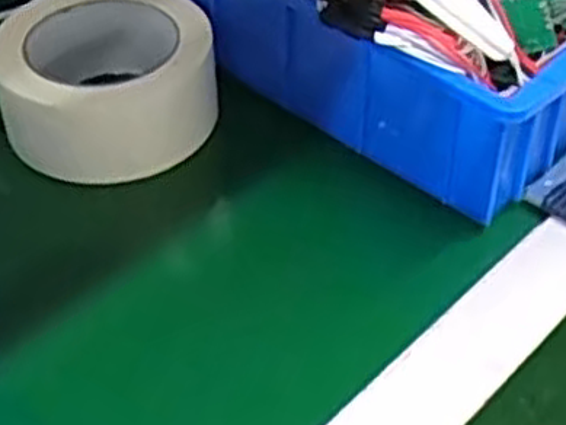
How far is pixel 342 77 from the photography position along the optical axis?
49.3 centimetres

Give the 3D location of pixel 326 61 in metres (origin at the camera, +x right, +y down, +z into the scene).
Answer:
(0.022, -0.076, 0.495)

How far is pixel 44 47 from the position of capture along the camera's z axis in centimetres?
56.7

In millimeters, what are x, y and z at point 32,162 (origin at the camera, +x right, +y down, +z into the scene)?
(-127, -27, 523)

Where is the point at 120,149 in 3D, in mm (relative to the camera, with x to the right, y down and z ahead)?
(-81, -32, 509)

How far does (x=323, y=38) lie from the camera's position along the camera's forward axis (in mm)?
477

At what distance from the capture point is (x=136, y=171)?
0.521 m

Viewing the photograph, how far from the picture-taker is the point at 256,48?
548mm

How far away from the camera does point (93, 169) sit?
511 mm

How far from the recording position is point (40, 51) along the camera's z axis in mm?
570

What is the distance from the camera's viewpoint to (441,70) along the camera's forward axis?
1.424 feet

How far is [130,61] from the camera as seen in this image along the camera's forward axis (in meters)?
0.571
